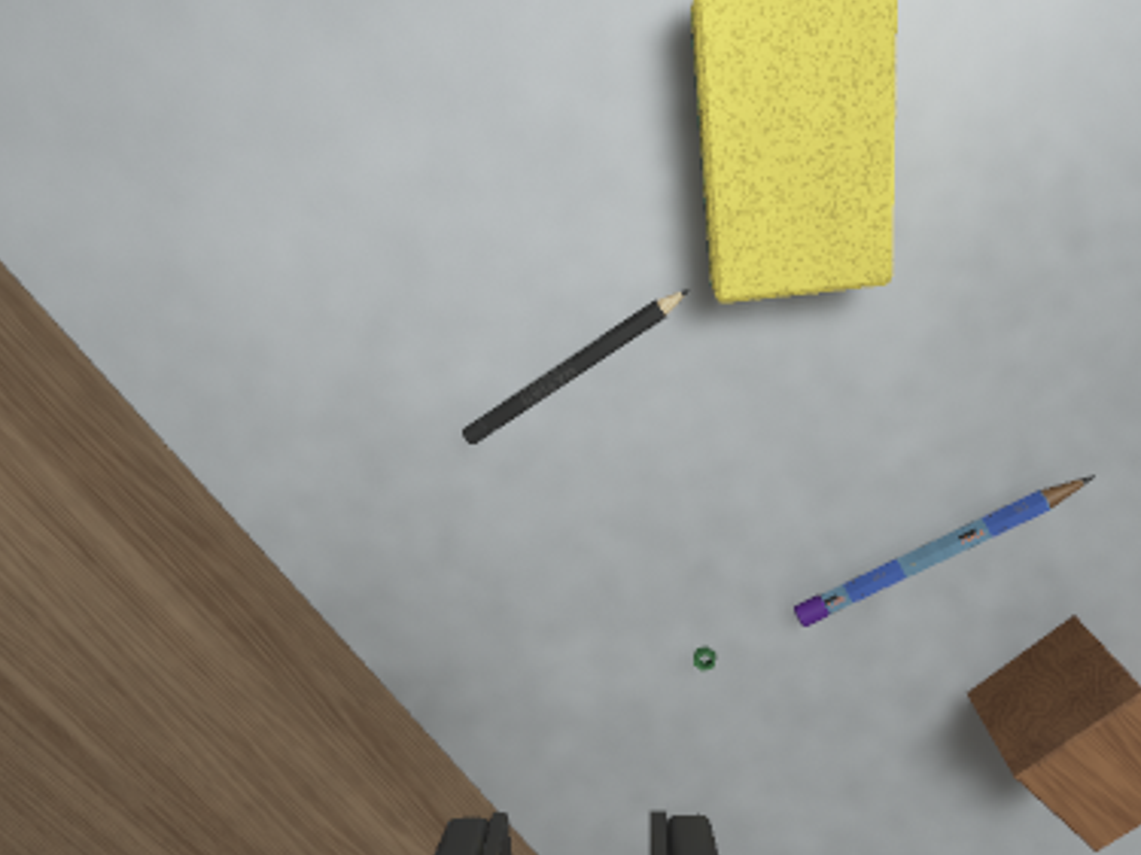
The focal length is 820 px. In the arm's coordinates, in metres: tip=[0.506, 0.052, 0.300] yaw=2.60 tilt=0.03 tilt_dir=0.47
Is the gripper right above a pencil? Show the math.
Pencil: at (570, 366)
Spot straight below the gripper: (626, 407)
Gap right in the image: about -0.021 m
Gap up in the image: about 0.019 m
Image right, in the arm's axes = (cos(yaw), sin(yaw)) = (cos(2.60), sin(2.60)) = (-0.857, 0.516)
Image up, in the arm's axes = (-sin(yaw), cos(yaw)) = (-0.516, -0.857)
Move = gap right * image right + gap up * image up = -0.021 * (-0.857, 0.516) + 0.019 * (-0.516, -0.857) = (0.008, -0.027) m
Target = tip + move = (0.506, 0.052) + (0.008, -0.027) = (0.514, 0.025) m
Length of the move = sqrt(0.008^2 + (-0.027)^2) = 0.028 m
Lined up (within 0.02 m)? 0.028 >= 0.02, so no
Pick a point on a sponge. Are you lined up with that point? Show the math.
Sponge: at (795, 138)
Spot straight below the gripper: (626, 407)
Gap right in the image: about 0.056 m
Gap up in the image: about 0.098 m
Image right, in the arm's axes = (cos(yaw), sin(yaw)) = (cos(2.60), sin(2.60)) = (-0.857, 0.516)
Image up, in the arm's axes = (-sin(yaw), cos(yaw)) = (-0.516, -0.857)
Move = gap right * image right + gap up * image up = 0.056 * (-0.857, 0.516) + 0.098 * (-0.516, -0.857) = (-0.099, -0.055) m
Target = tip + move = (0.506, 0.052) + (-0.099, -0.055) = (0.407, -0.003) m
Length of the move = sqrt((-0.099)^2 + (-0.055)^2) = 0.113 m
Lined up (within 0.02 m)? 0.113 >= 0.02, so no
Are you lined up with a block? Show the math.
Block: at (1087, 737)
Spot straight below the gripper: (626, 407)
Gap right in the image: about 0.184 m
Gap up in the image: about -0.117 m
Image right, in the arm's axes = (cos(yaw), sin(yaw)) = (cos(2.60), sin(2.60)) = (-0.857, 0.516)
Image up, in the arm's axes = (-sin(yaw), cos(yaw)) = (-0.516, -0.857)
Move = gap right * image right + gap up * image up = 0.184 * (-0.857, 0.516) + (-0.117) * (-0.516, -0.857) = (-0.097, 0.195) m
Target = tip + move = (0.506, 0.052) + (-0.097, 0.195) = (0.409, 0.247) m
Length of the move = sqrt((-0.097)^2 + 0.195^2) = 0.218 m
Lined up (within 0.02 m)? 0.218 >= 0.02, so no
